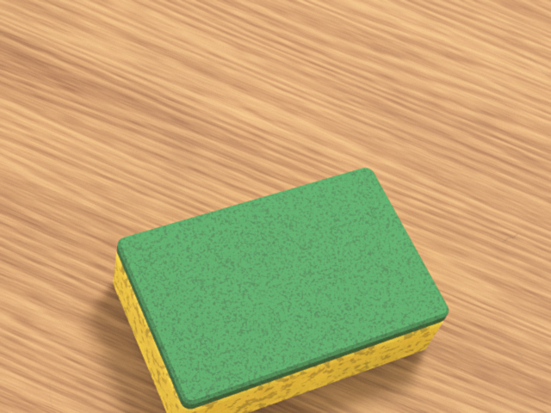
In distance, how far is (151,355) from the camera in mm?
413

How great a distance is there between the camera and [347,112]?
0.500m

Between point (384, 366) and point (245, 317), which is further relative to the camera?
point (384, 366)

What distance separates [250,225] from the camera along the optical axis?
428mm

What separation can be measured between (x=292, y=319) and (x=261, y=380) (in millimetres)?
25

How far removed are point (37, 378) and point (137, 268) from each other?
0.051 meters

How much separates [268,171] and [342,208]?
5.0 cm

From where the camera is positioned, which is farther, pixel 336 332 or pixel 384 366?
pixel 384 366

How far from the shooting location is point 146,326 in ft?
1.342

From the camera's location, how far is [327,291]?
41.9 centimetres

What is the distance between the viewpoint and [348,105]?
502 millimetres

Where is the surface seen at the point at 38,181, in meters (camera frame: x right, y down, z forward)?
(-0.089, -0.009, 0.457)

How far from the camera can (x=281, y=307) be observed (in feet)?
1.354

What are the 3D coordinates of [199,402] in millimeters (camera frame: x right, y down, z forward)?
(-24, 63, 391)

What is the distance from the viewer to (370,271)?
0.426 meters

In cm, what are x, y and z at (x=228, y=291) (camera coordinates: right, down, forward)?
(-1.6, 2.9, 41.3)

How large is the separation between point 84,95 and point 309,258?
121mm

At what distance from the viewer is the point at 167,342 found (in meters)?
0.399

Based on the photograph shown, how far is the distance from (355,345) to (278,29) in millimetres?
164

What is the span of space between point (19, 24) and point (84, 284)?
122 mm
